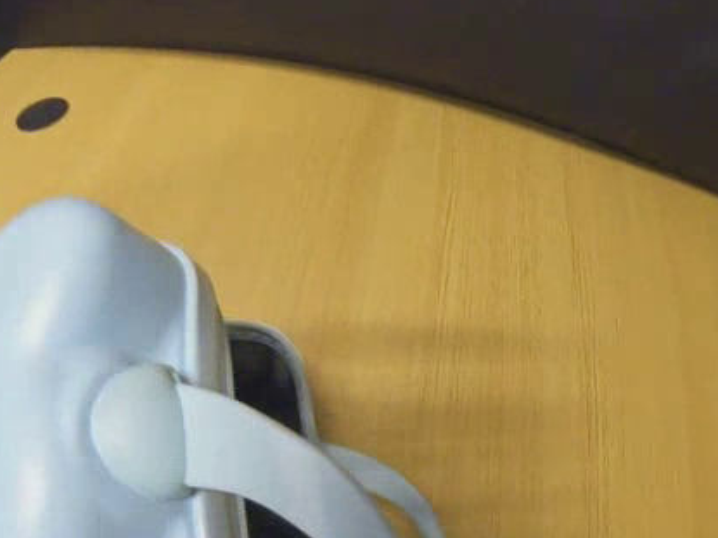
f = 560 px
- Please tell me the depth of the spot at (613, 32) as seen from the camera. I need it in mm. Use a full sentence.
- The estimated depth of the spot at (613, 32) from the camera is 445 millimetres.
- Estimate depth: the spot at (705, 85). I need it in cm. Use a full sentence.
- The range from the camera to the spot at (705, 85) is 46.5 centimetres.
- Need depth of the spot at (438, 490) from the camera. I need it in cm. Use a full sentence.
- From where the picture was taken, the spot at (438, 490) is about 33.8 centimetres away.
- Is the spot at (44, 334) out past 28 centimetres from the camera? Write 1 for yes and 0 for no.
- 0
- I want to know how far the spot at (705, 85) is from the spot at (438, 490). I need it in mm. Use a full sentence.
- Between the spot at (705, 85) and the spot at (438, 490), the distance is 511 millimetres.
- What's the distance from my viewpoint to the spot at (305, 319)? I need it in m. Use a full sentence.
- The spot at (305, 319) lies at roughly 0.400 metres from the camera.
